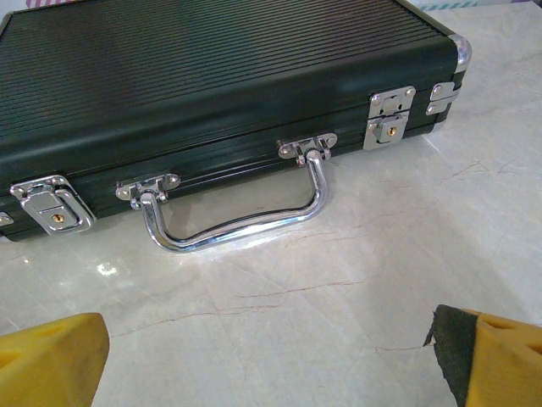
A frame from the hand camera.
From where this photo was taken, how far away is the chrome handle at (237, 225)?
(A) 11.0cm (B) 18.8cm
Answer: B
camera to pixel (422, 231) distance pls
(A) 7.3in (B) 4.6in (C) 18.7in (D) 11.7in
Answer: A
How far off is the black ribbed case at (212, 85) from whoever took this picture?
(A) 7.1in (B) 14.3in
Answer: A
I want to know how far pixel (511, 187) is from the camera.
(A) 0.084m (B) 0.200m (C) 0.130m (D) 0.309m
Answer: B
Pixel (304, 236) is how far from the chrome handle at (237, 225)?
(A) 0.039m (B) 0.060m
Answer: A
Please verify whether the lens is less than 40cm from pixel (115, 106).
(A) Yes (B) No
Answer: A
